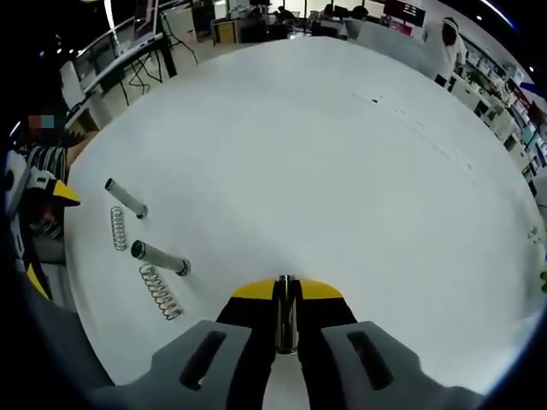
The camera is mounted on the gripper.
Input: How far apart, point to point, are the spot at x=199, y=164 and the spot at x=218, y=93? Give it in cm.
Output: Straight line: 17.8 centimeters.
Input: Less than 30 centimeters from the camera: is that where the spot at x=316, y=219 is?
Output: Yes.
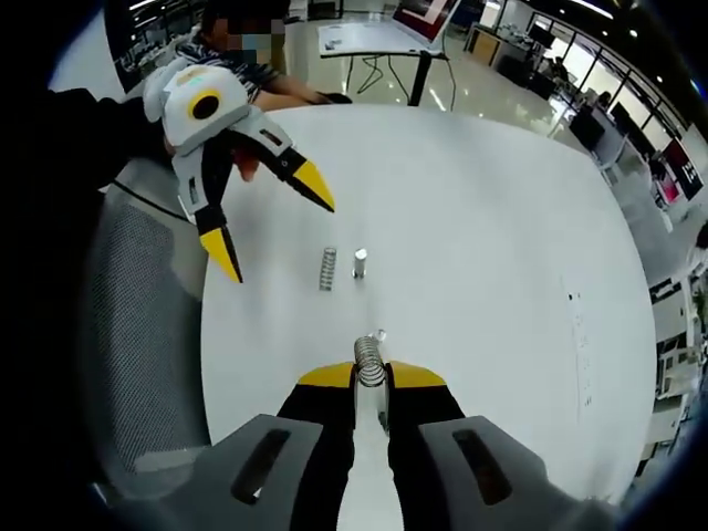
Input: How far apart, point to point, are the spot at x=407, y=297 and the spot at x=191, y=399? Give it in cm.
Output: Straight line: 32.4 centimeters.
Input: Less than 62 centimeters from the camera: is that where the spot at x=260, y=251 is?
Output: Yes.
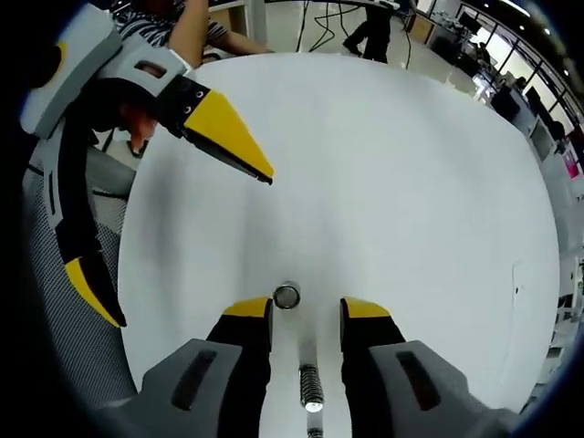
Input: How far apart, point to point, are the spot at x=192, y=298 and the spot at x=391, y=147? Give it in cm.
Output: Straight line: 27.4 centimeters.
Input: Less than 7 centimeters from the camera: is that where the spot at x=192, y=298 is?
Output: No.
